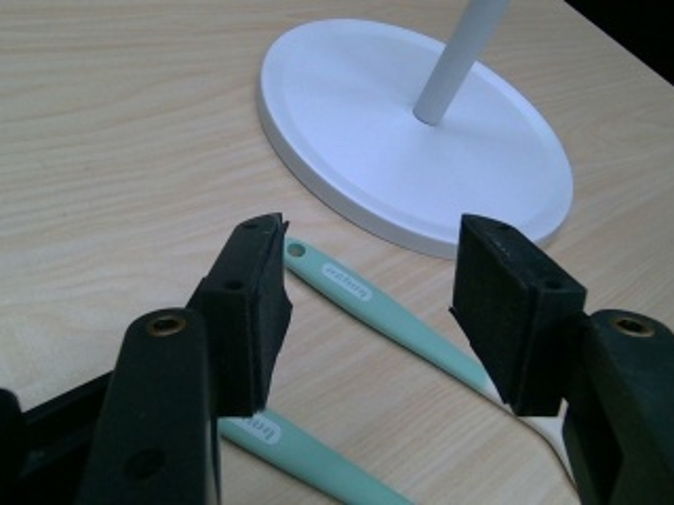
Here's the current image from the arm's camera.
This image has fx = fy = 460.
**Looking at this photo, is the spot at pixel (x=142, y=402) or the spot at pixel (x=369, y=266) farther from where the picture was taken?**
spot at pixel (x=369, y=266)

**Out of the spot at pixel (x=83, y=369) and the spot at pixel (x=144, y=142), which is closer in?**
spot at pixel (x=83, y=369)

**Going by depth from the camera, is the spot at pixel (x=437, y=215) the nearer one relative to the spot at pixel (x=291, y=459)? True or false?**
False.

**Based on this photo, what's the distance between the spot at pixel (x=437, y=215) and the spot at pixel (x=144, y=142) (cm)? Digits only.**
14.9

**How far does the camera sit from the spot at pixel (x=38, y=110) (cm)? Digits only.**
21.1

